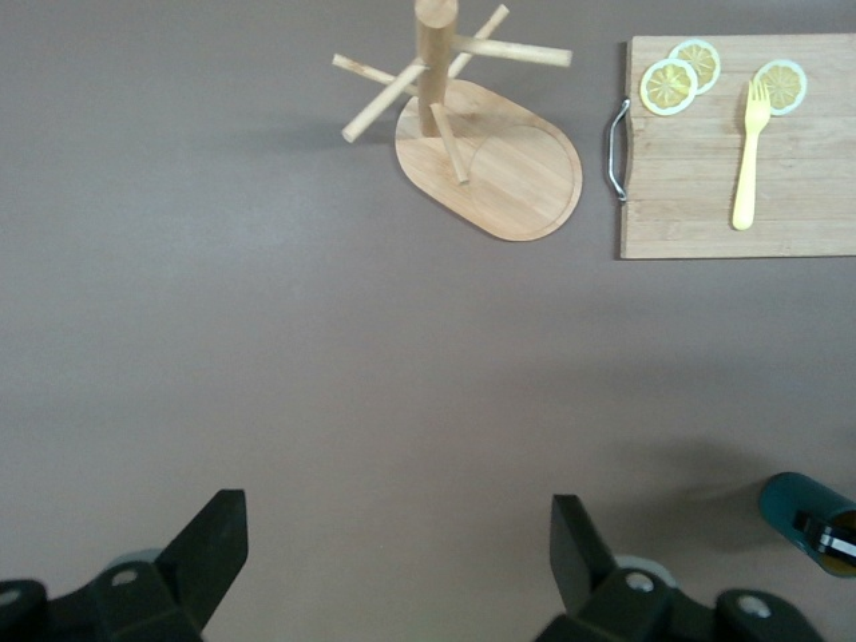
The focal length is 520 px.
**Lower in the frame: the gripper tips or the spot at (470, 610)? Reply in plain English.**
The spot at (470, 610) is lower in the frame.

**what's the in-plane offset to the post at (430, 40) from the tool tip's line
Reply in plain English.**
Move 0.9 centimeters right and 22.4 centimeters up to align with the post at (430, 40).

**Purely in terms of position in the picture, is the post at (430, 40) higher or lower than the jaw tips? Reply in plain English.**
In the picture, the post at (430, 40) appears higher than the jaw tips.

